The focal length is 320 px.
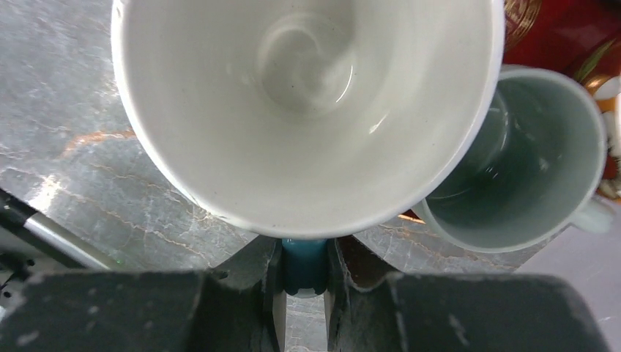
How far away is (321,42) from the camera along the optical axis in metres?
0.139

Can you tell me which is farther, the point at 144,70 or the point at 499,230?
the point at 499,230

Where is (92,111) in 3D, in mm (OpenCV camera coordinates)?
(-154, -47, 224)

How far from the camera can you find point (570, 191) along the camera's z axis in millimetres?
162

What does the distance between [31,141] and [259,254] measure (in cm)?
24.2

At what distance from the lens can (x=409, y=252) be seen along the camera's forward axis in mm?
266

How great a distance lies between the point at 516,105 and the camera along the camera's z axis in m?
0.200

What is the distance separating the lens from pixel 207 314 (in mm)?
36

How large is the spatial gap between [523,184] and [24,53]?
1.105ft

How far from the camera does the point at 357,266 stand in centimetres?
7.9

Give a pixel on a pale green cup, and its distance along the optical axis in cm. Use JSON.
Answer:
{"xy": [527, 161], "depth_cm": 19.9}

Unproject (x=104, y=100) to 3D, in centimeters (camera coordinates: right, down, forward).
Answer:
(-14.5, -5.4, 22.2)

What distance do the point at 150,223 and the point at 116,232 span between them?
3.0 cm

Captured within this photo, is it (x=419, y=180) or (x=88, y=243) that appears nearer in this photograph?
(x=419, y=180)

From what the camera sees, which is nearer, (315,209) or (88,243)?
(315,209)

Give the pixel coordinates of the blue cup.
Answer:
(307, 110)

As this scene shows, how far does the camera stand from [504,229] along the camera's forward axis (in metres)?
0.178

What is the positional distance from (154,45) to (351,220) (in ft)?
0.203

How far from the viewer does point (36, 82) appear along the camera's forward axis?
0.713 feet
